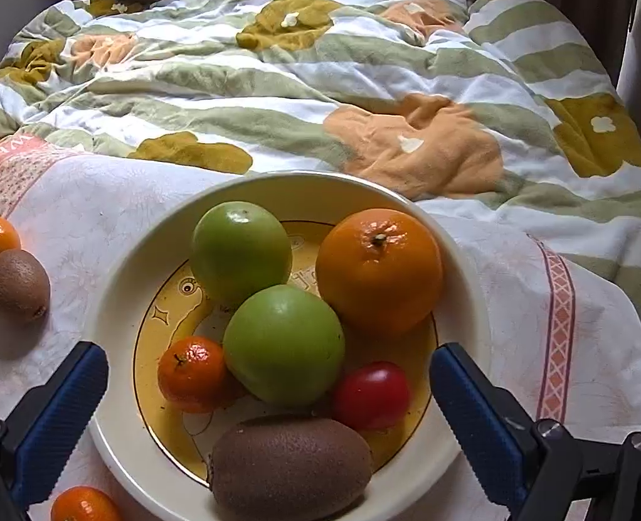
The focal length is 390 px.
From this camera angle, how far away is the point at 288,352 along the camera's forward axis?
14.3 centimetres

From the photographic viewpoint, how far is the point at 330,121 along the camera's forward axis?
0.57 metres

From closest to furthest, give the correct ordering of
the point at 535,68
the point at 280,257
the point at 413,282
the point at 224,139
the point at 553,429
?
1. the point at 553,429
2. the point at 413,282
3. the point at 280,257
4. the point at 224,139
5. the point at 535,68

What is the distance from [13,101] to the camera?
2.428 feet

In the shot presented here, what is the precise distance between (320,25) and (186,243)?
670mm

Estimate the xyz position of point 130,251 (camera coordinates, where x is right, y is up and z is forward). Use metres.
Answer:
(-0.106, 0.004, 0.198)

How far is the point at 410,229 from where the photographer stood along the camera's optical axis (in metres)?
0.17

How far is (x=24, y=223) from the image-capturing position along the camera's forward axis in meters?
0.27

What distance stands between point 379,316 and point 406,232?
0.04m

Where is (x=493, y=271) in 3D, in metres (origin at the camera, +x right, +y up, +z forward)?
(0.103, -0.008, 0.212)

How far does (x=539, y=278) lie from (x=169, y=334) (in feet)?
0.71

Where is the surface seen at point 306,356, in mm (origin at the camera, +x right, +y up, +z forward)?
(-5, -37, 144)

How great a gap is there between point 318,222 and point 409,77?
489 millimetres

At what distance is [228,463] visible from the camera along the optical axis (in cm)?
12.7

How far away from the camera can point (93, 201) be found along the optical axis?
276 millimetres

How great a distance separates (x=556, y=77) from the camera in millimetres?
612

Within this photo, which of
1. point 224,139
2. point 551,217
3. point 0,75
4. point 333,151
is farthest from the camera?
point 0,75

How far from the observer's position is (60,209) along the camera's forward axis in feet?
0.90

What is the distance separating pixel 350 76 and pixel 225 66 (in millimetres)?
266

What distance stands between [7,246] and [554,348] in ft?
1.21

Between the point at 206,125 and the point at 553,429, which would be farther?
the point at 206,125

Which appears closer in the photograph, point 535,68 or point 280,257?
point 280,257

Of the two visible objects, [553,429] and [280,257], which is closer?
[553,429]
